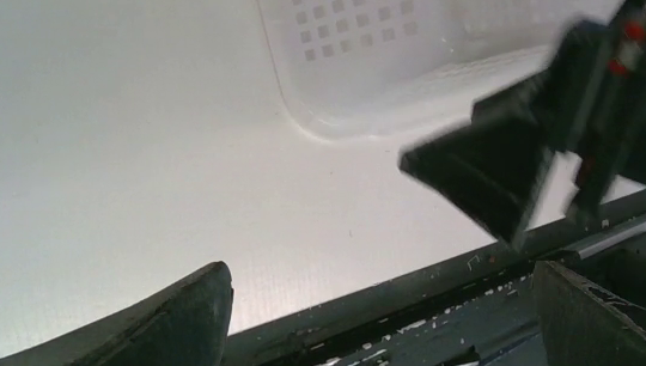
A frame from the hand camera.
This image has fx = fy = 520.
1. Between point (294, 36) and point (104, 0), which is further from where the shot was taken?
point (294, 36)
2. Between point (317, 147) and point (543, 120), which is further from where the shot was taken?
point (317, 147)
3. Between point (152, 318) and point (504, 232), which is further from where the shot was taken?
point (504, 232)
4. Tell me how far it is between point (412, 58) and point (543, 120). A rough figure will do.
3 in
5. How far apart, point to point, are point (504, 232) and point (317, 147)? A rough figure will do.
5 in
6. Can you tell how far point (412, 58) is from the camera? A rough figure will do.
10 in
